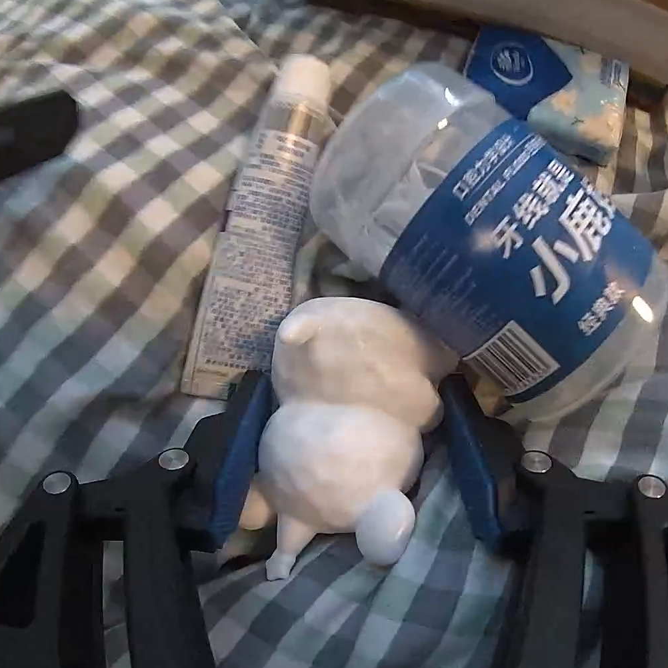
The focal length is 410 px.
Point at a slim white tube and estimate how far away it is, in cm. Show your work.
Location: (262, 229)
Edges: (225, 219), (301, 237)
Size in pixels = sqrt((301 - 225)^2 + (237 - 219)^2) = 78 px
Physical size: about 2.7 cm
Depth = focal length * physical size / size in pixels = 410 * 2.7 / 78 = 14.2 cm
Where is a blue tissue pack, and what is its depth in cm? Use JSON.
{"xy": [549, 82], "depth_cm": 15.1}
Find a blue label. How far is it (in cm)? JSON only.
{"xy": [495, 242], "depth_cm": 8.8}
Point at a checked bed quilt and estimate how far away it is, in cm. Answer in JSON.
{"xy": [42, 242], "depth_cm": 10.8}
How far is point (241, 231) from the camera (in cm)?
13.5
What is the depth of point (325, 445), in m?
0.09
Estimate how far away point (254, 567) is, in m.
0.09
